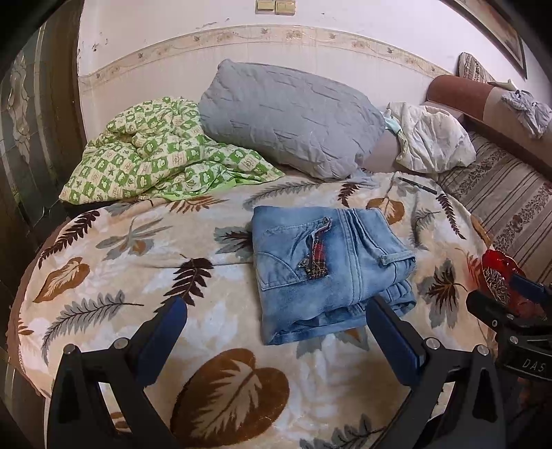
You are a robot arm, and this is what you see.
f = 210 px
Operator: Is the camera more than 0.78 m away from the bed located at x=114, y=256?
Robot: No
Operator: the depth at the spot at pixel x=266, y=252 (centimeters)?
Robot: 28.8
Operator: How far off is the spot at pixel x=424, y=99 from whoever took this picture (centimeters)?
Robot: 74.7
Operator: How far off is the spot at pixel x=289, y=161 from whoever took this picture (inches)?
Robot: 22.8
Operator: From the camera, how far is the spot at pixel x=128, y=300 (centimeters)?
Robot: 25.9
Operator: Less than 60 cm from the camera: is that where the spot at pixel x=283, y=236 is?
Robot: Yes
